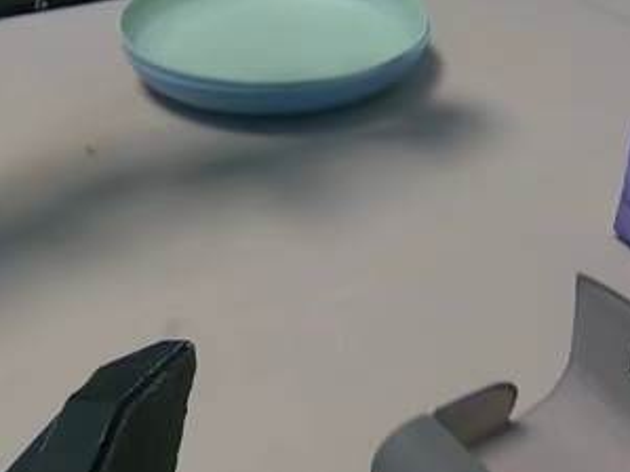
When you look at this picture and think about how far things are from the camera, which would you say is nearer, the point at 175,279 or the stacked pale green plate near 270,36?
Answer: point at 175,279
How far away from the viewer does the point at 481,129 sit (meters)? No need to be exact.
Answer: 0.44
How far off is the point at 293,28 from whoever took this picture (meters)? No need to be exact.
Answer: 0.55
In this picture, how far from the camera is the point at 557,338 (meters)? No need to be exact.
Answer: 0.30
depth from camera for the point at 114,279
Answer in meters. No need to be exact.
Answer: 0.34
The point at 559,47 is how far from the camera (meters)? No need to be exact.
Answer: 0.54
What depth would a depth sensor at the camera report for the point at 36,308 (meters)? No need to be exact.
Answer: 0.32
